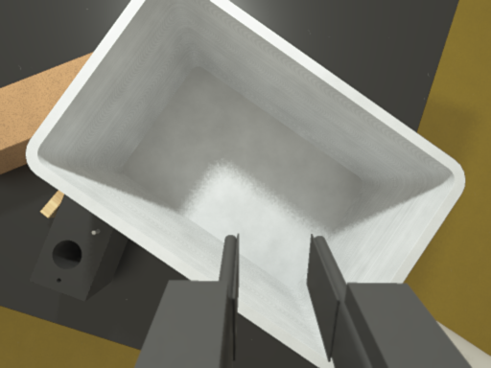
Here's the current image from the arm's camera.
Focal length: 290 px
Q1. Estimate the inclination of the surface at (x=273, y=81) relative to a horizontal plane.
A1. approximately 90 deg

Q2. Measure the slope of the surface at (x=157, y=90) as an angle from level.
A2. approximately 90 deg

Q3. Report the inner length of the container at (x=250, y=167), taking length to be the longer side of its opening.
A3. approximately 11.9in

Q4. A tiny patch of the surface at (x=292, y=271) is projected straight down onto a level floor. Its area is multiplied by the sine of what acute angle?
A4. approximately 90 deg

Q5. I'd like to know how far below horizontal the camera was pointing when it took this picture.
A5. approximately 88 deg

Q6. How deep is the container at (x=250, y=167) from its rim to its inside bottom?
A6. approximately 7.0in

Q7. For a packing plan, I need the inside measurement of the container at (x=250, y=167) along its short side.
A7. approximately 7.5in

